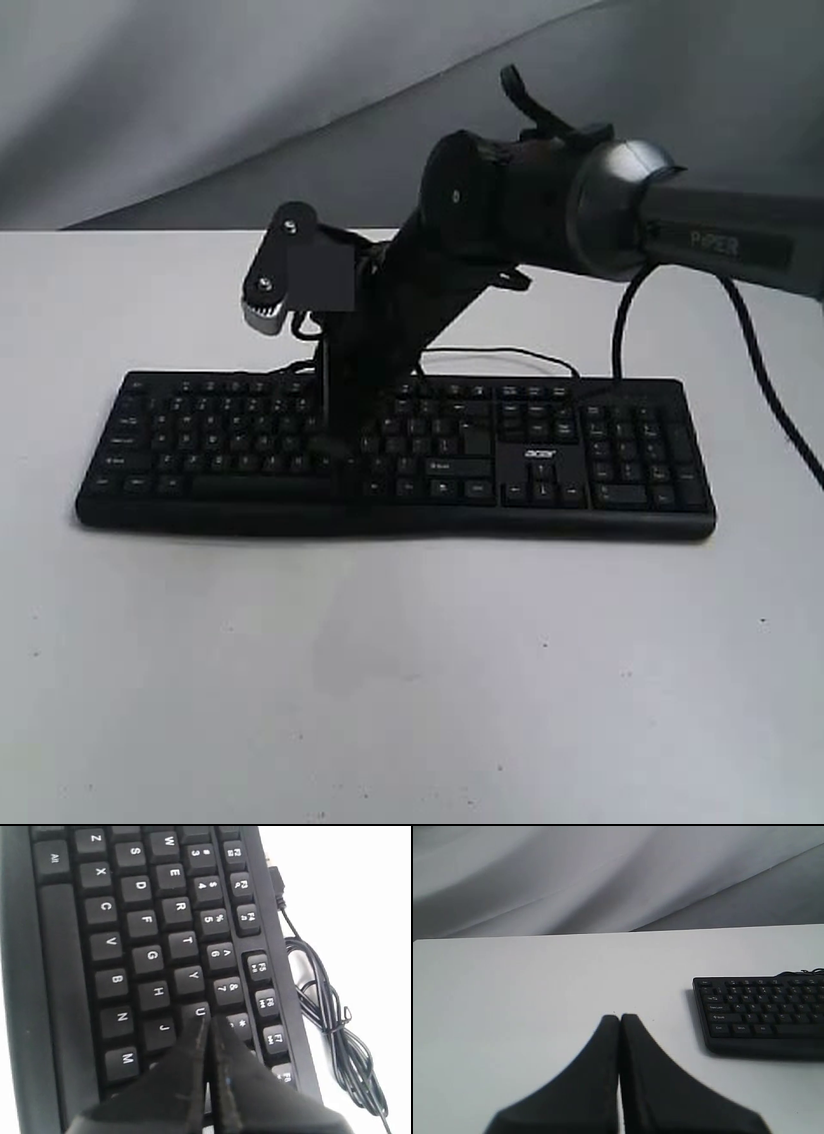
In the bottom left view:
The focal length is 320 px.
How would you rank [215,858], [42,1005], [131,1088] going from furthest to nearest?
[215,858]
[42,1005]
[131,1088]

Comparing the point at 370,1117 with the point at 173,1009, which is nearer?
the point at 173,1009

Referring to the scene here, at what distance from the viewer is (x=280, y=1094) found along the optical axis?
0.065 m

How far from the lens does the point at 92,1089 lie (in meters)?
0.145

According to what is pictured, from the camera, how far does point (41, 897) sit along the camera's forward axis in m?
0.157

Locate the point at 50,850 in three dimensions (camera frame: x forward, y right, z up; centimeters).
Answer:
(16.2, -7.8, 5.9)

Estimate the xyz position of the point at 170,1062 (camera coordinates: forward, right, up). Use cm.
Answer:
(8.1, -0.9, -2.4)

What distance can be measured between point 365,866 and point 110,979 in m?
0.186

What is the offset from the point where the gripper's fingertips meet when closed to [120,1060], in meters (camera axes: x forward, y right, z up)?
(0.028, -0.041, -0.010)

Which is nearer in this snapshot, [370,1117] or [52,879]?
[52,879]

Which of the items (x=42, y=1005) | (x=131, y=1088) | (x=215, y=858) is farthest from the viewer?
(x=215, y=858)

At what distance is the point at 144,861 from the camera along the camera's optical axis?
16.8cm

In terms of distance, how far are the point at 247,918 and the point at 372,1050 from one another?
0.376 feet

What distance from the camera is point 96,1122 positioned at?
0.051 meters

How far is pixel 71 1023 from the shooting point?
5.84 inches

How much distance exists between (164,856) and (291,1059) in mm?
126

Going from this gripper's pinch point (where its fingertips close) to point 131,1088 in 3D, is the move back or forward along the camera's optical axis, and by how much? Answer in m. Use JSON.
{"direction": "back", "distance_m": 0.053}

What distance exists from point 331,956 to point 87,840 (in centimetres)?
15.8

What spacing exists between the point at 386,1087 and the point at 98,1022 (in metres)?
0.173

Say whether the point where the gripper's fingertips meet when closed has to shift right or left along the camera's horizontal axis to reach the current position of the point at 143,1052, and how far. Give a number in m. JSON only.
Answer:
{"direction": "left", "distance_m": 0.031}

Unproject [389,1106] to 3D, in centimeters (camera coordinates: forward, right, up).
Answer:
(19.2, 11.1, -8.4)

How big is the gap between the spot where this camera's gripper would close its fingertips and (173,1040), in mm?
38

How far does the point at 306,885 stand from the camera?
0.690ft

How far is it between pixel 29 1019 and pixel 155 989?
0.194 feet

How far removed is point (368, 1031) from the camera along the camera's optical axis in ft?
0.653

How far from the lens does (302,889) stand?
20.9cm

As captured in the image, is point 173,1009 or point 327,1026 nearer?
point 173,1009
